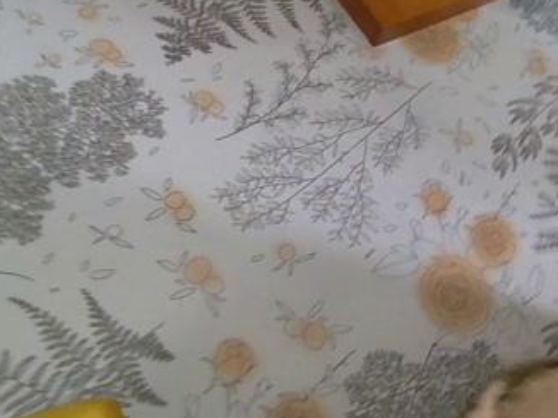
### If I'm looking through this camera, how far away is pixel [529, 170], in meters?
0.378 meters.

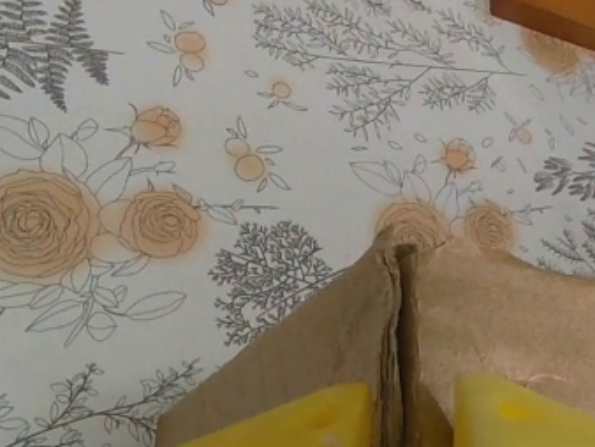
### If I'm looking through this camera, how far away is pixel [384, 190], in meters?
0.301 meters.

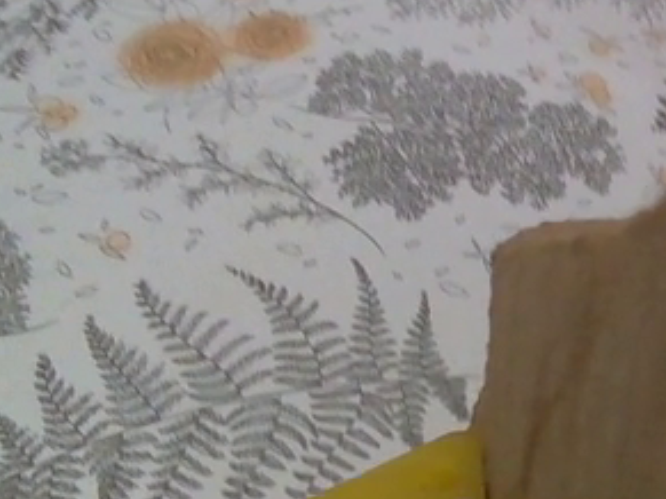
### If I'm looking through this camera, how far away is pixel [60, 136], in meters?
0.357 meters.

